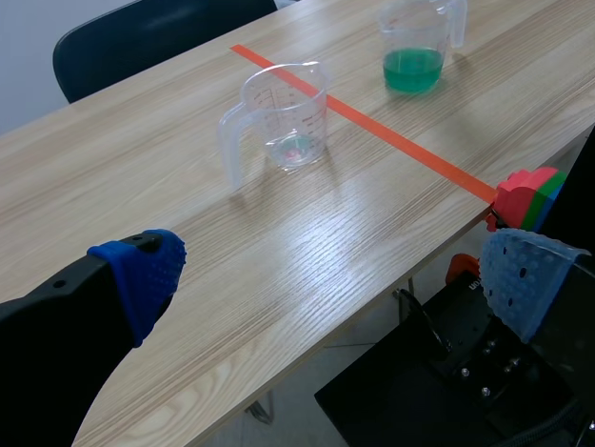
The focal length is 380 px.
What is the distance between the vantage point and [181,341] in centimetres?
31.4

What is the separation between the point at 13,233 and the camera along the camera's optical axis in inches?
17.15

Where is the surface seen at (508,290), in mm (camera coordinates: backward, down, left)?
(-98, 18, -56)

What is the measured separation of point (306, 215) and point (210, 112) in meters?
0.254

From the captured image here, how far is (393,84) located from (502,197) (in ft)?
0.785

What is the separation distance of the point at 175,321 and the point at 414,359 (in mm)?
320

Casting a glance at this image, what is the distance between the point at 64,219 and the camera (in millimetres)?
438

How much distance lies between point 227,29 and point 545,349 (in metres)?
0.808

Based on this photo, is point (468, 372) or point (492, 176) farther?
point (468, 372)

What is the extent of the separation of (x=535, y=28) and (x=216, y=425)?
2.200ft

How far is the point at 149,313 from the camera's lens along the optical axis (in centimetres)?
9.8

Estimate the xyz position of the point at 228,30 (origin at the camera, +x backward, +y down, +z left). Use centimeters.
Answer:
(-75.4, -38.5, 13.7)

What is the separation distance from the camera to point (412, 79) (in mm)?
479

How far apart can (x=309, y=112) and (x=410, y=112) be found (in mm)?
159

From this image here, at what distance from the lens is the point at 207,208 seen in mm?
413

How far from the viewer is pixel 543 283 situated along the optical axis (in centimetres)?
8.6

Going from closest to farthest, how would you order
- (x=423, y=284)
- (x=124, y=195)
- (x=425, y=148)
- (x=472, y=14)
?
(x=425, y=148) → (x=124, y=195) → (x=472, y=14) → (x=423, y=284)

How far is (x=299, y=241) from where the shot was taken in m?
0.363

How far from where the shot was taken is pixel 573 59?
48.9 centimetres

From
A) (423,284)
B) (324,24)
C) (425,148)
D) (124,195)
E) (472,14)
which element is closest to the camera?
(425,148)

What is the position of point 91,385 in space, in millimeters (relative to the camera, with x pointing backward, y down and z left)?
(-79, 35, 44)

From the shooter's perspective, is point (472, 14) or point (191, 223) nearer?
point (191, 223)

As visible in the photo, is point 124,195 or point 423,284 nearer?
point 124,195
